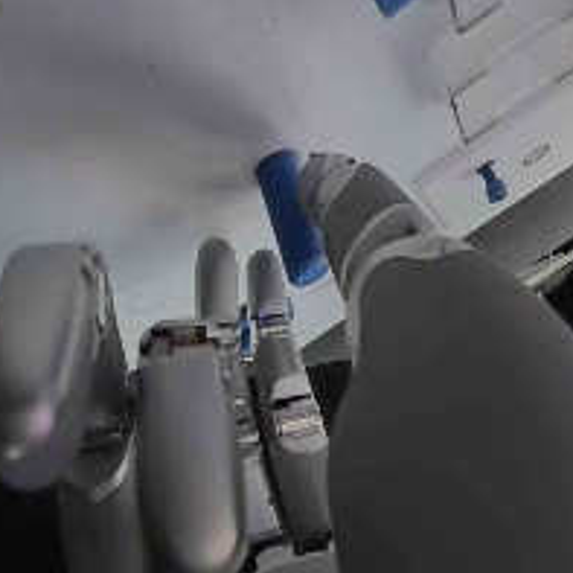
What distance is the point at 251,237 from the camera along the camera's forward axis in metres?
0.196

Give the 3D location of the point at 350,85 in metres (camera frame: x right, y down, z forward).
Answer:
(0.022, -0.061, 0.140)

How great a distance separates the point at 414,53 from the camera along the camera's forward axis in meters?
0.135

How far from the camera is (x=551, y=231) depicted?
478mm

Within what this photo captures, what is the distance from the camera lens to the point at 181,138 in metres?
0.128

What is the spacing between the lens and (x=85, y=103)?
101 millimetres

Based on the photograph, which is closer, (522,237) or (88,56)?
(88,56)

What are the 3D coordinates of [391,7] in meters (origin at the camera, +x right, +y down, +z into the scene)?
(0.021, -0.050, 0.077)

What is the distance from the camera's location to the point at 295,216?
0.435 ft

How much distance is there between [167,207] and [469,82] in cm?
12.0

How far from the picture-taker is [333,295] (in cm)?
32.2

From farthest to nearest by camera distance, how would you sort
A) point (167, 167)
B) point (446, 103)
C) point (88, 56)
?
point (446, 103) > point (167, 167) > point (88, 56)

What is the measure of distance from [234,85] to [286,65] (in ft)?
0.059

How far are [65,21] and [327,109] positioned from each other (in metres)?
0.095

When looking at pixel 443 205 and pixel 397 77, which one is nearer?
pixel 397 77

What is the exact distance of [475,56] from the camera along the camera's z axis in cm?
12.1

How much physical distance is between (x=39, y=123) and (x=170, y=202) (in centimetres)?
5.8

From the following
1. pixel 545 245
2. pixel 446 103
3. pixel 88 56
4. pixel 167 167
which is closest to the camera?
pixel 88 56

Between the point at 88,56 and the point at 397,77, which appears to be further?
the point at 397,77

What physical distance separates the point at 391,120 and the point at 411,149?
0.096ft

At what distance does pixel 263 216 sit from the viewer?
7.34 inches

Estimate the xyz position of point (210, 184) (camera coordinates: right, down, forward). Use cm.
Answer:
(-3.0, -3.2, 15.2)

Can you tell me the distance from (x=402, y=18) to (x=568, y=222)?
529 millimetres
